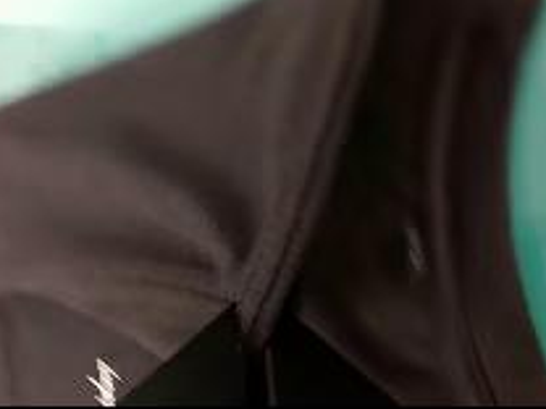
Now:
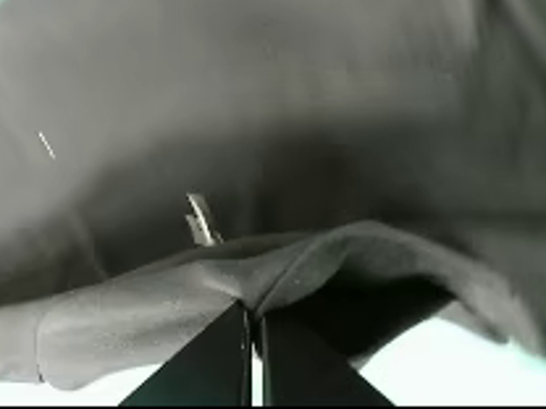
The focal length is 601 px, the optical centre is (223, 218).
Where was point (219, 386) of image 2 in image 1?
on the gripper
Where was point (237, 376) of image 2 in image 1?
on the gripper
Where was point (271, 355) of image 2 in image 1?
on the gripper
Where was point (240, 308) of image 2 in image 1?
on the gripper
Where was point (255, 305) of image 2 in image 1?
on the gripper
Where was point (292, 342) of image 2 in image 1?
on the gripper
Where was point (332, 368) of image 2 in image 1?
on the gripper
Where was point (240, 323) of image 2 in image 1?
on the gripper
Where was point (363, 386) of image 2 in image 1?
on the gripper
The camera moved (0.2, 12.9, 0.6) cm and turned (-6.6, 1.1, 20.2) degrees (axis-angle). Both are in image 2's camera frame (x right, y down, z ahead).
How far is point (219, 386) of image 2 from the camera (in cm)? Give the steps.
Match in image 1: it moves with the camera, so can't triangulate
Estimated depth ≈ 11.2 cm
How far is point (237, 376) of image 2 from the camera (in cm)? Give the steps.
Match in image 1: it moves with the camera, so can't triangulate
Estimated depth ≈ 12.1 cm
